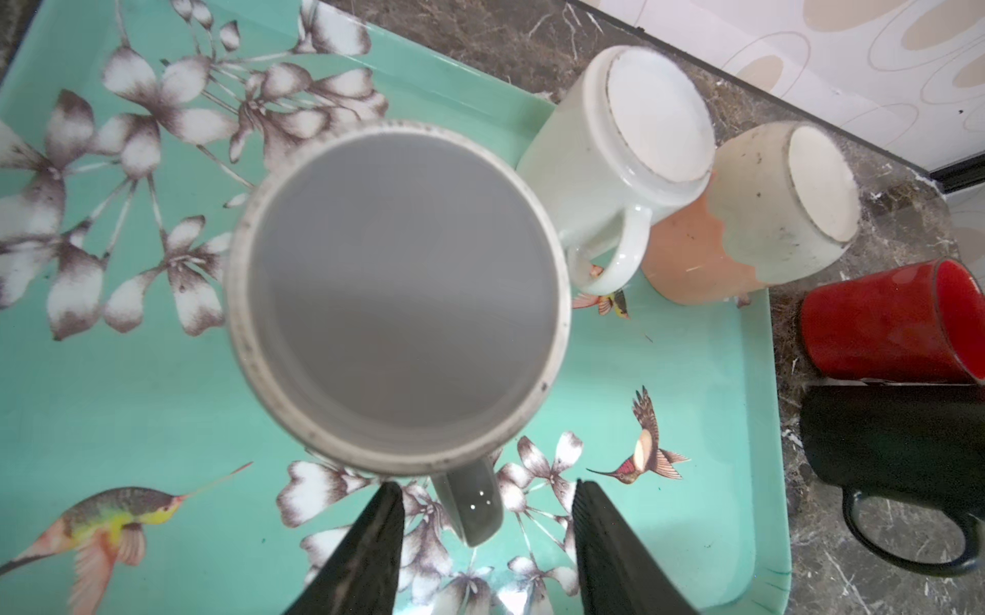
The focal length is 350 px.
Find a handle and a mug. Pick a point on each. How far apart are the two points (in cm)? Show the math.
Handle: at (637, 214), depth ≈ 16.6 cm
Mug: at (398, 293), depth ≈ 7.8 cm
Offset across the image ≈ 10.0 cm
Depth offset = 16.6 − 7.8 = 8.8 cm
Total distance = √(offset across the image² + depth offset²) = √(10.0² + 8.8²) = 13.3 cm
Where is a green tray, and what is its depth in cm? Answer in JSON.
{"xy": [135, 406], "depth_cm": 14.2}
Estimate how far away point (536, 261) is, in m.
0.088
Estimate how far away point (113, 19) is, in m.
0.161
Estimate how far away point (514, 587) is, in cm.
18.3
